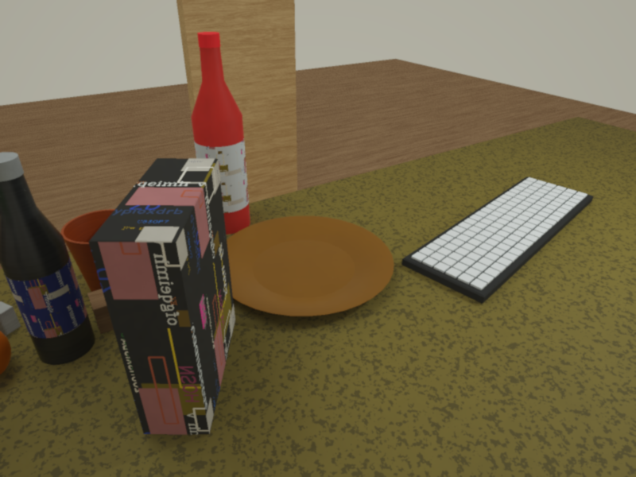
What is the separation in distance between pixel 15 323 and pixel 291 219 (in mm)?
408

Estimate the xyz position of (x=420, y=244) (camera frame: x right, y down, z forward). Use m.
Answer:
(0.164, 0.010, 0.740)

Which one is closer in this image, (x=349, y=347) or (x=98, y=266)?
(x=98, y=266)

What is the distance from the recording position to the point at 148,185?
0.409 meters

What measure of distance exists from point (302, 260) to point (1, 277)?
42.7 centimetres

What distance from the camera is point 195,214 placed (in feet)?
1.246

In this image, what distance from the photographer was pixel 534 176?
981 millimetres

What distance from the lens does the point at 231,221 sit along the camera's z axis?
0.751 metres

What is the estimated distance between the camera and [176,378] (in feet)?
1.310

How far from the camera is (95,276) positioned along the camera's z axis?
0.589m

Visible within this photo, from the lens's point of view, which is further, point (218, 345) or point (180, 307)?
point (218, 345)

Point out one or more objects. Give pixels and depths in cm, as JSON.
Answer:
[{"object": "keyboard", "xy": [498, 238], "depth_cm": 72.6}, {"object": "bottle", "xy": [40, 272], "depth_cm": 45.4}, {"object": "plate", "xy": [307, 265], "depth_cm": 67.7}]

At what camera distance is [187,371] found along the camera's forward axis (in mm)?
395

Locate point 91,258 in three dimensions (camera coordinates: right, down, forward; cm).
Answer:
(-28.0, 2.5, 57.0)

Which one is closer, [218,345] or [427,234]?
[218,345]

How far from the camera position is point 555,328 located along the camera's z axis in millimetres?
571

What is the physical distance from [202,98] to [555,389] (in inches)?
22.86

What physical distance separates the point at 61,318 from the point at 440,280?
0.470 meters
